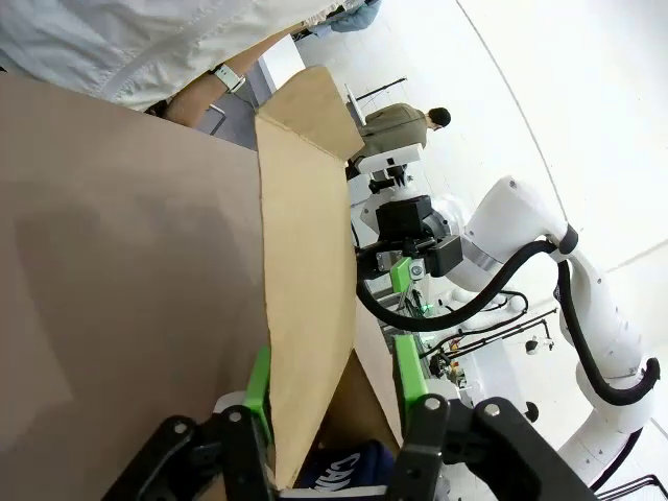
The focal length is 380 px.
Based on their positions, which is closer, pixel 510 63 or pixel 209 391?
pixel 209 391

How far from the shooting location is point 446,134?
3.878 m

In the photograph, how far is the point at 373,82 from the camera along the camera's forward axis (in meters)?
3.998

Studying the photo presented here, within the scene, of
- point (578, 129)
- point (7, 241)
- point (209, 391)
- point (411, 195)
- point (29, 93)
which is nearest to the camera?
point (7, 241)

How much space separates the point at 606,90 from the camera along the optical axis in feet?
10.648

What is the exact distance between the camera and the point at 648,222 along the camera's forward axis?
3285mm

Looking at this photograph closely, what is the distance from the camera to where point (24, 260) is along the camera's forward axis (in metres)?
0.159

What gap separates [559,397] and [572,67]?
3.572 meters

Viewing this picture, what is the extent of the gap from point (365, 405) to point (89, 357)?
270 millimetres

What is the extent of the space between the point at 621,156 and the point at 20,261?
4.806 metres

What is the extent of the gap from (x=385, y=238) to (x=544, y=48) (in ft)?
14.754

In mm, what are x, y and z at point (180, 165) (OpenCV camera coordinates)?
(-150, -89, 343)

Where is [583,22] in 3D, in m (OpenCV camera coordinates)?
(3.002, -2.799, 3.189)

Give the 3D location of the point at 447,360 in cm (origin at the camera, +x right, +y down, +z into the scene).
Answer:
(85.0, 78.0, 267.2)

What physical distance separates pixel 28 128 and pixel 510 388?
2897 millimetres

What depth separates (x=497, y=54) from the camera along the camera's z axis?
3602mm

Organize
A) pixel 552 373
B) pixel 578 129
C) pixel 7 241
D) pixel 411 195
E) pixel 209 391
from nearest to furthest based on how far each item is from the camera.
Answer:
pixel 7 241 → pixel 209 391 → pixel 411 195 → pixel 552 373 → pixel 578 129

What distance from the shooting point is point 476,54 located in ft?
12.034

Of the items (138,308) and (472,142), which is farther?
(472,142)

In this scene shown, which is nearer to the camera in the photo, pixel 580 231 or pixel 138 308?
pixel 138 308

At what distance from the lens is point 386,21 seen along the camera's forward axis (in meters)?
3.869

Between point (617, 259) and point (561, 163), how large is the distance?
1.286m

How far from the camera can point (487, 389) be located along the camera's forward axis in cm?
249.0
